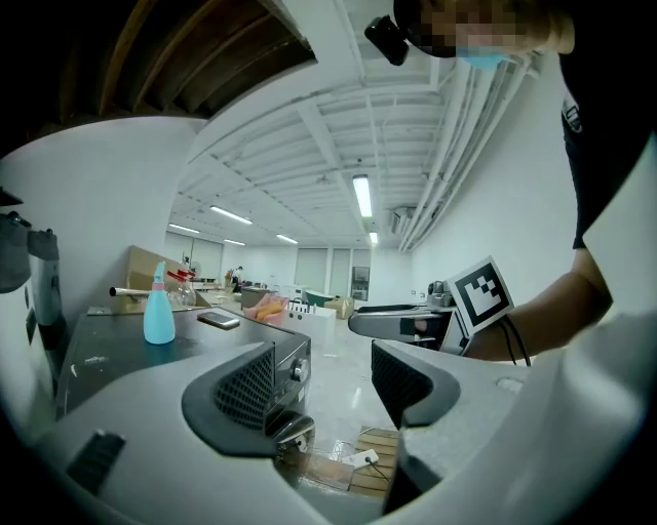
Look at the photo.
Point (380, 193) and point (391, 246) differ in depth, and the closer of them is point (380, 193).
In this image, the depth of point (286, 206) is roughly 404 cm.
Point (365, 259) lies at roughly 547 cm from the camera.
